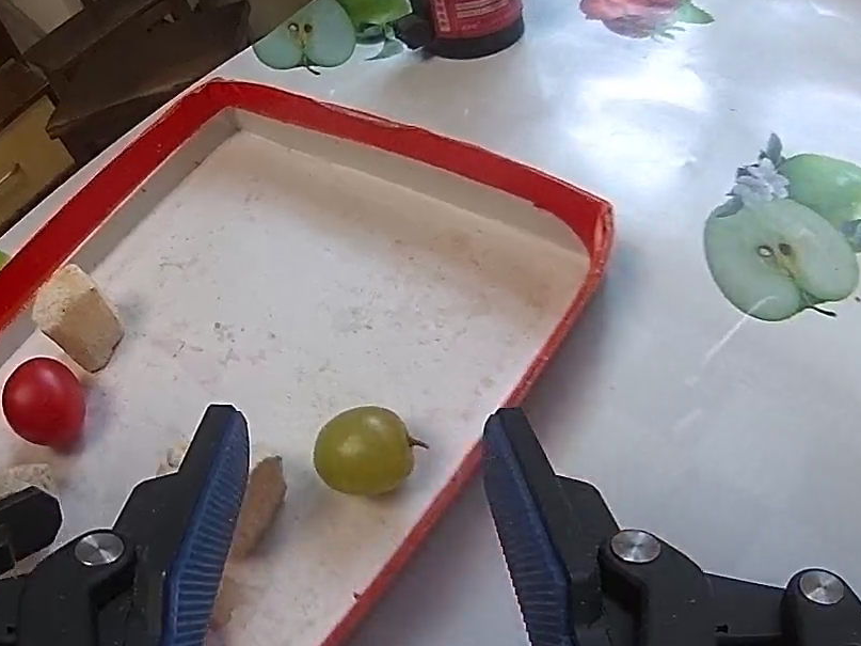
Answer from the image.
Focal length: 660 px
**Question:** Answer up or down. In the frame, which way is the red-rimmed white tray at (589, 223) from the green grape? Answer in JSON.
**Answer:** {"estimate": "up"}

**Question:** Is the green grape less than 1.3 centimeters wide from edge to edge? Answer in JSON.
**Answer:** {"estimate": false}

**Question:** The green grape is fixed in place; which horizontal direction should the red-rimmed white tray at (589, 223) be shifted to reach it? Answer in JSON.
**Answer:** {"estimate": "left"}

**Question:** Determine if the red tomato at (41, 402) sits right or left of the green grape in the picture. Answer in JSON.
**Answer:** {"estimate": "left"}

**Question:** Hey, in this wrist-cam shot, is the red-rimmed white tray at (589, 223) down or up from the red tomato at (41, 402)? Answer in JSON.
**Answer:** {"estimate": "up"}

